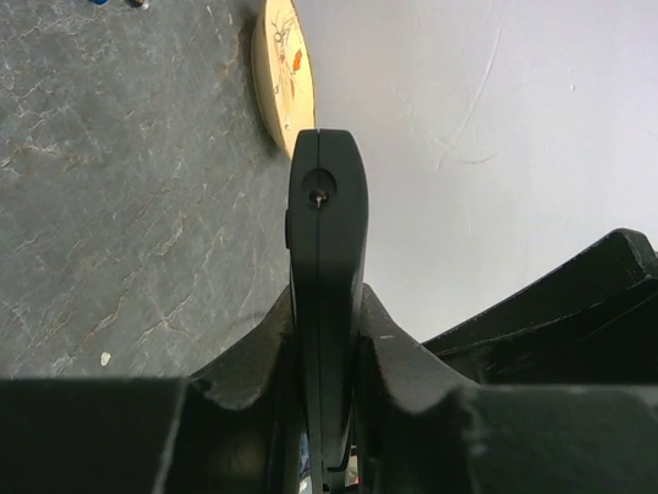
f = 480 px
### Is it the case that the spot at pixel (541,17) is closer to the camera than the spot at pixel (34,345)? Write 1 for yes and 0 for no.
0

### How far into the scene is the spot at pixel (440,204), counting from the camera? (Unit: mm) A rough figure will do. Just the number.
705

### Is the spot at pixel (278,256) out past 1000 mm from the camera? Write 1 for yes and 0 for no.
0

### What's the depth to the spot at pixel (483,47)? (Unit: mm) A rough figure will do. Just the number.
612

